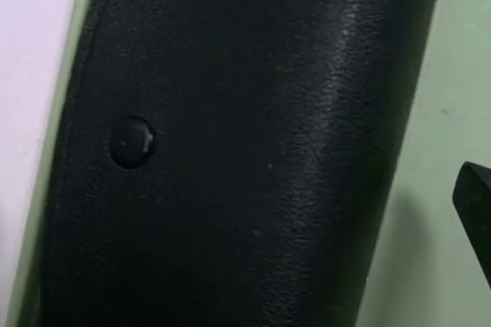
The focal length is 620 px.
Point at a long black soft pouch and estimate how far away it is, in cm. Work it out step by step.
Location: (244, 81)
Endpoints: (59, 130), (381, 210)
Span in pixels = sqrt((381 - 59)**2 + (210 - 130)**2) = 332 px
True span ~ 6.9 cm
Distance = focal length * true span / span in pixels = 620 * 6.9 / 332 = 12.9 cm
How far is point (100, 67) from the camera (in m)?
0.130
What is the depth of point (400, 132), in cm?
12.1
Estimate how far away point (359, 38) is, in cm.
11.3
